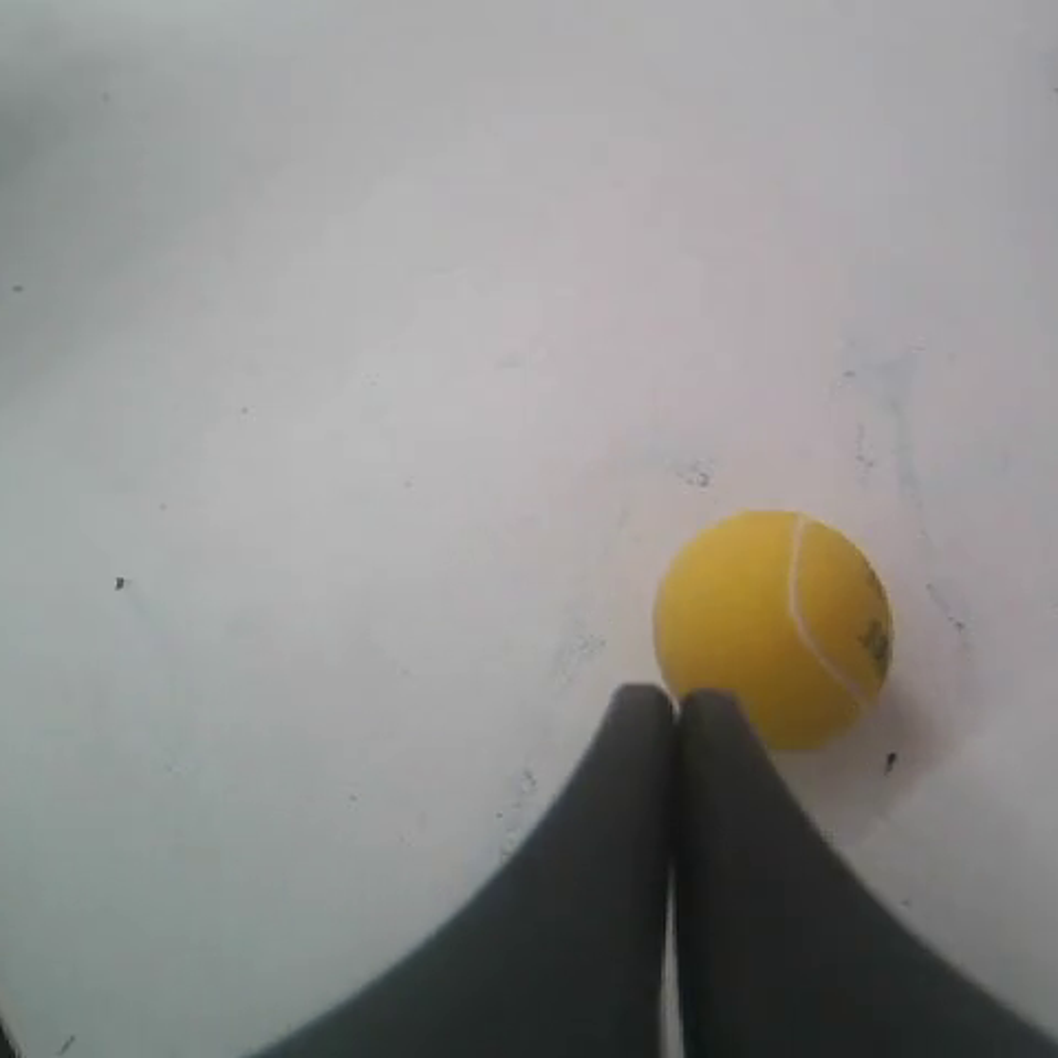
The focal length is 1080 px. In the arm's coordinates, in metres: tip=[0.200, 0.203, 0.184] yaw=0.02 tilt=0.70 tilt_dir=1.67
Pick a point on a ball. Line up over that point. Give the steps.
Ball: pixel (772, 624)
Spot straight below the gripper: (700, 825)
Gap right in the image ≈ 0.018 m
Gap up in the image ≈ 0.042 m
Image right, in the arm's axes = (cos(yaw), sin(yaw)) = (cos(0.02), sin(0.02)) = (1.000, 0.020)
Image up, in the arm's axes = (-sin(yaw), cos(yaw)) = (-0.020, 1.000)
Move = gap right · image right + gap up · image up = 0.018 · (1.000, 0.020) + 0.042 · (-0.020, 1.000) = (0.017, 0.042) m
New position = tip + move = (0.200, 0.203) + (0.017, 0.042) = (0.217, 0.245) m
Distance to move = √(0.017² + 0.042²) = 0.045 m
Lined up to begin with (within 0.02 m)? 0.045 ≥ 0.02, so no
